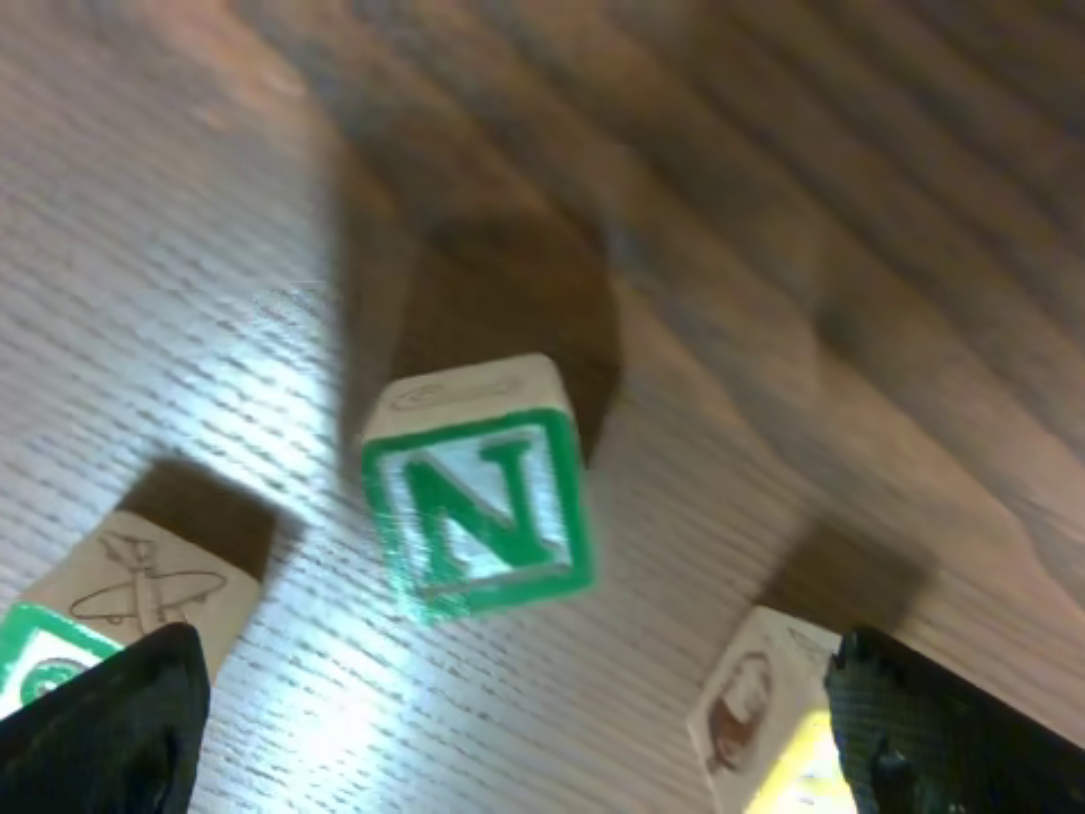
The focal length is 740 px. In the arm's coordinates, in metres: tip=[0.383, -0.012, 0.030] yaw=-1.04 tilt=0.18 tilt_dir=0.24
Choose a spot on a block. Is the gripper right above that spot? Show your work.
Block: pixel (469, 442)
Going straight down, the gripper lands at: (501, 616)
Offset right in the picture ≈ -0.005 m
Offset up in the picture ≈ 0.027 m
Picture right, in the arm's axes = (cos(yaw), sin(yaw)) = (cos(-1.04), sin(-1.04)) = (0.506, -0.862)
Picture up, in the arm's axes = (-sin(yaw), cos(yaw)) = (0.862, 0.506)
Move = offset right · picture right + offset up · picture up = -0.005 · (0.506, -0.862) + 0.027 · (0.862, 0.506) = (0.021, 0.018) m
New position = tip + move = (0.383, -0.012) + (0.021, 0.018) = (0.404, 0.006) m
Distance to move = √(0.021² + 0.018²) = 0.028 m
Lined up (within 0.02 m)? 0.028 ≥ 0.02, so no
